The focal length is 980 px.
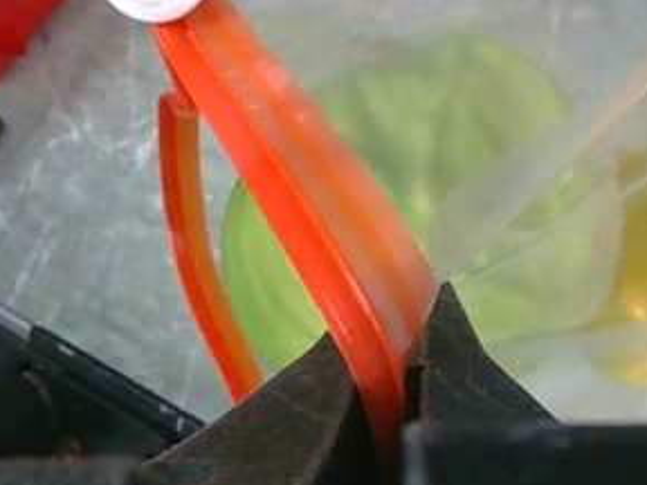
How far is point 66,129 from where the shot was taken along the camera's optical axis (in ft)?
1.74

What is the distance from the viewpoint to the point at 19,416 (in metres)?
0.55

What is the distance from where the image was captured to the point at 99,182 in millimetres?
523

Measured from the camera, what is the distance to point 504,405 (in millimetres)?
91

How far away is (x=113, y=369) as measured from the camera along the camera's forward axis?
0.55 metres

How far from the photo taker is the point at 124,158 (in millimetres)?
509

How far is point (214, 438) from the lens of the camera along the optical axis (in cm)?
8.9

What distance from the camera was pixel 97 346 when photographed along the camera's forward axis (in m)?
0.55

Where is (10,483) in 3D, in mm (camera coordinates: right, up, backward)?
(-11, -8, -36)

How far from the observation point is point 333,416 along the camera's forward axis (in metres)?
0.09
